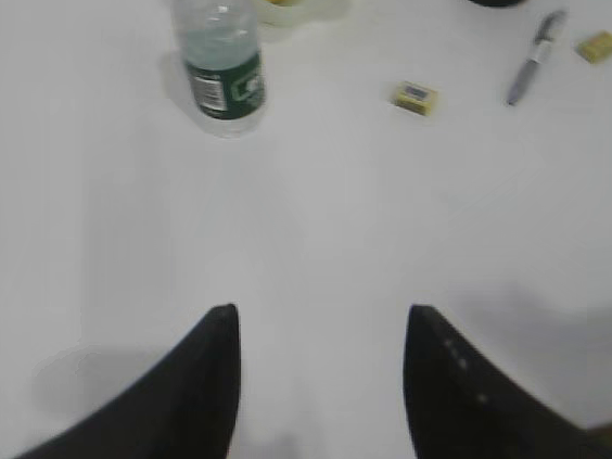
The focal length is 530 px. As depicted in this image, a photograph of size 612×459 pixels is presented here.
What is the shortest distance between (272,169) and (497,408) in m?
0.359

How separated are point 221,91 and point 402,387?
242 mm

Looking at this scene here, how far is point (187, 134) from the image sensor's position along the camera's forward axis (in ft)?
1.466

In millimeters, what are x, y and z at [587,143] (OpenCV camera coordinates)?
(228, -70, 431)

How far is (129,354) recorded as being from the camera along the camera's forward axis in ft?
1.157

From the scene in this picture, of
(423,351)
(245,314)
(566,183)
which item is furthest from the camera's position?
(566,183)

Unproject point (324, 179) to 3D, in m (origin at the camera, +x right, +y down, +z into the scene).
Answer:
(0.015, -0.040, 0.420)

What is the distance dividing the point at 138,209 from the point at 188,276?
0.072m

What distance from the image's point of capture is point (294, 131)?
0.445 meters

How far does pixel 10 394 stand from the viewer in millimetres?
342

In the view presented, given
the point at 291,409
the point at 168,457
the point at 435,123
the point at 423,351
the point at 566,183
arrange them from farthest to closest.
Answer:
the point at 435,123
the point at 566,183
the point at 291,409
the point at 423,351
the point at 168,457

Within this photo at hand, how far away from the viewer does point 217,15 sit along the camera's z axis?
13.80 inches

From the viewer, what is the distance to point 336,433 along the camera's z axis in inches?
12.82

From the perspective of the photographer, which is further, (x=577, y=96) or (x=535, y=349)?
(x=577, y=96)

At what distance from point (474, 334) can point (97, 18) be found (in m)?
0.456

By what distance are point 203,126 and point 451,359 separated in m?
0.390

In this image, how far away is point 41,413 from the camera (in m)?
0.335

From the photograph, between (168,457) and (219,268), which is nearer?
(168,457)

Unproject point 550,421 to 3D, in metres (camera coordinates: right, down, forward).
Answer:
(0.034, 0.027, 0.076)

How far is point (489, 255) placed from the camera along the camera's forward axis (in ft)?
1.255

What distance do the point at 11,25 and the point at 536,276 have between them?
1.735 ft

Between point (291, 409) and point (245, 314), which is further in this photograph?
point (245, 314)

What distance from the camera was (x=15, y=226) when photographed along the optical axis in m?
0.404
